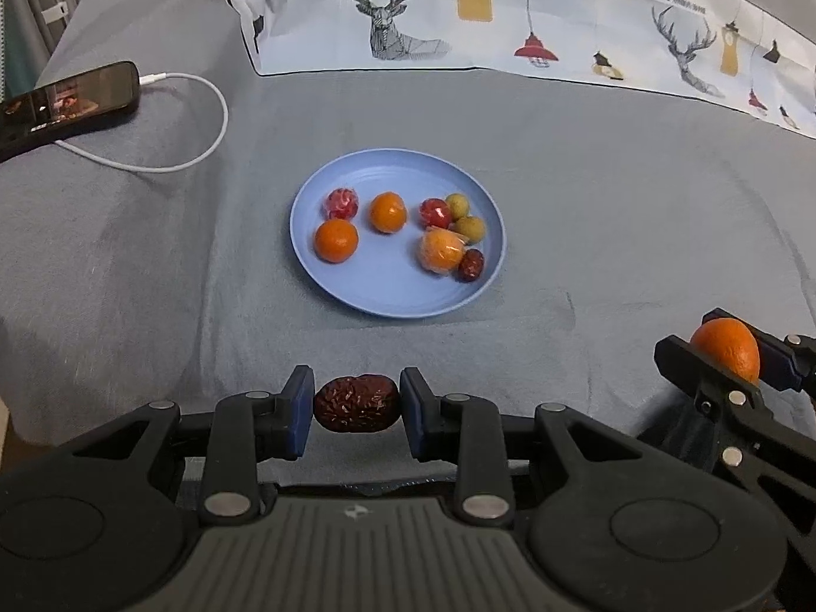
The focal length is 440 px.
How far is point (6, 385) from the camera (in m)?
0.192
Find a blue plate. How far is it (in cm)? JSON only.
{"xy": [373, 299], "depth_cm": 37.8}
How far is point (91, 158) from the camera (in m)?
0.262
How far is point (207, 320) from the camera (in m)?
0.362
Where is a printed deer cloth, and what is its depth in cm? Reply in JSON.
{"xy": [491, 7], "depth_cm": 61.3}
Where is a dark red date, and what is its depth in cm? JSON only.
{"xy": [354, 403], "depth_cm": 13.4}
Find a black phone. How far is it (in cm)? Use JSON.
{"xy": [50, 113], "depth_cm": 26.0}
